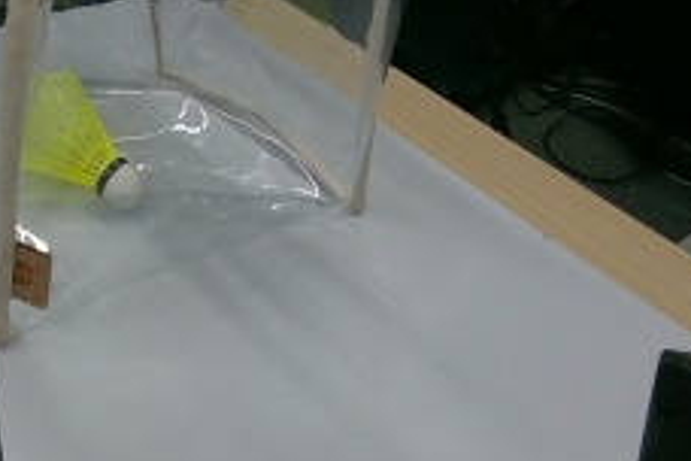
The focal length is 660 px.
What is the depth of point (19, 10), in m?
0.236
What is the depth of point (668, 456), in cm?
8.4
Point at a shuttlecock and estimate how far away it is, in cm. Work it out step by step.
Location: (68, 150)
Edge pixels: (37, 172), (104, 130)
Apparent size = sqrt((104 - 37)**2 + (172 - 130)**2) = 79 px
True size ~ 4.5 cm
Distance = focal length * true size / apparent size = 660 * 4.5 / 79 = 37.6 cm
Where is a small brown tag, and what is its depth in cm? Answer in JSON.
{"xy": [28, 259], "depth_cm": 29.4}
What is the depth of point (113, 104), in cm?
45.6
